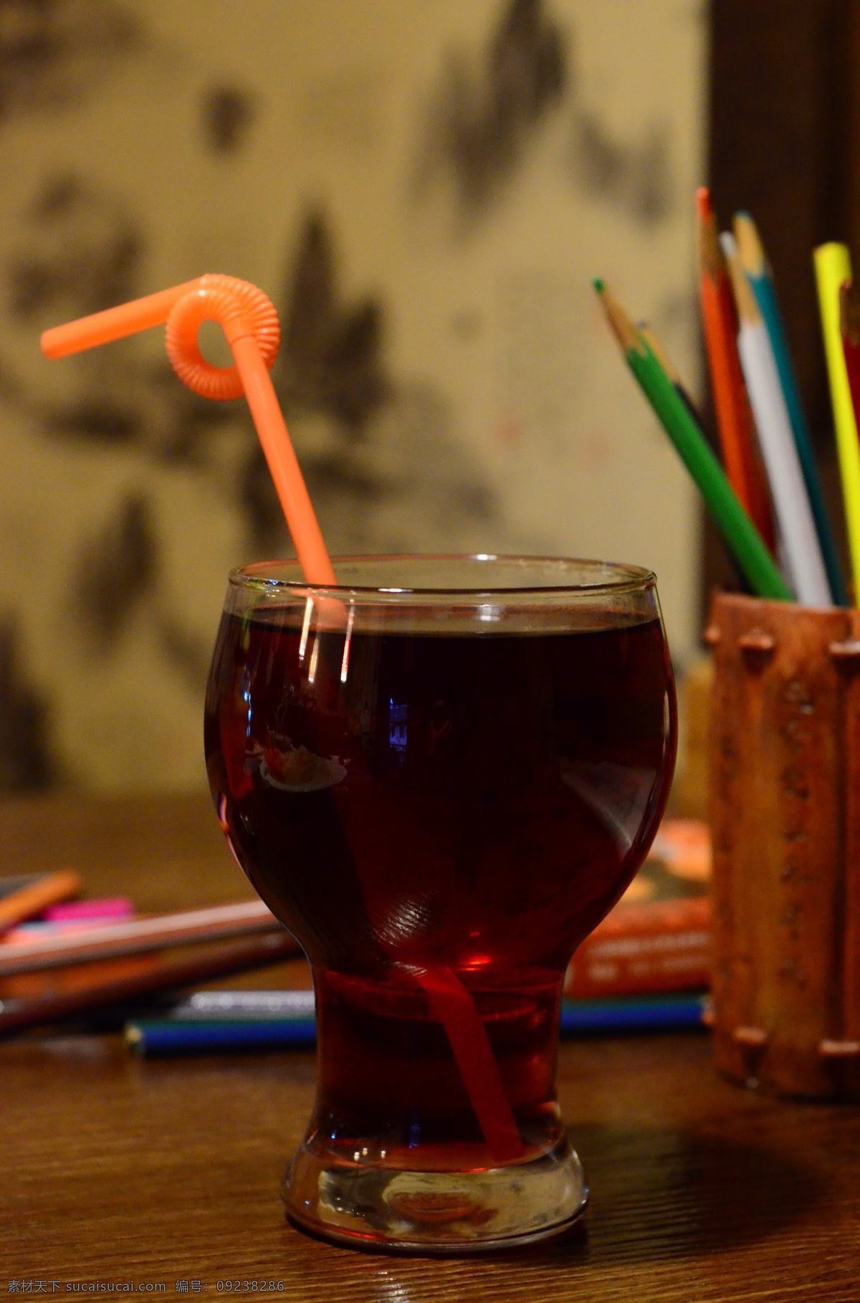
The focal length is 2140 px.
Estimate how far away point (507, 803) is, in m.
0.393
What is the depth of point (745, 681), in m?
0.482
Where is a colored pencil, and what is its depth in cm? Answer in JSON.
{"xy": [301, 1022], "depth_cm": 49.8}
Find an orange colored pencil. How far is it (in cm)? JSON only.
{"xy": [730, 374], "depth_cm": 49.3}
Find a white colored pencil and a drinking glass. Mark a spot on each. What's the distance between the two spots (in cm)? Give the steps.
White colored pencil: at (777, 444), depth ≈ 48.7 cm
Drinking glass: at (441, 858), depth ≈ 39.2 cm
Gap in the image plane ≈ 11.5 cm
Depth gap = 48.7 - 39.2 = 9.5 cm
Distance = √(gap in the image plane² + depth gap²) = √(11.5² + 9.5²) = 14.9 cm
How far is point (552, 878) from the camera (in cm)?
39.9
